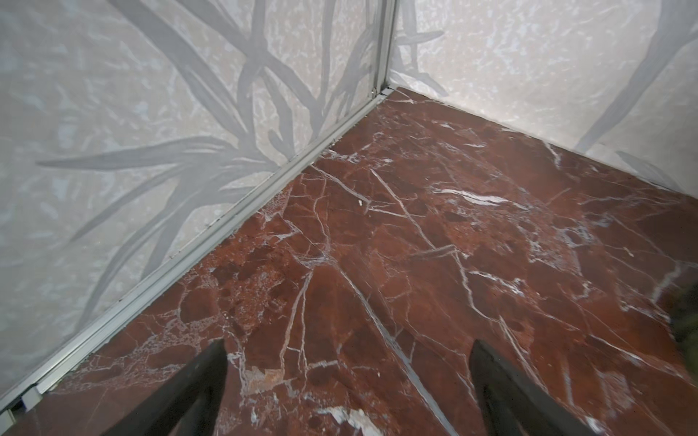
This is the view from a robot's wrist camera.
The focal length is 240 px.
Judging from the image, how far is the spot at pixel (239,295) from the spot at pixel (522,363)? Report lengths in meters.
=> About 0.273 m.
Which has more distance from the camera: the spot at pixel (496,94) or the spot at pixel (522,363)?
=> That would be the spot at pixel (496,94).
farther from camera: the spot at pixel (434,72) or the spot at pixel (288,24)?
=> The spot at pixel (434,72) is more distant.
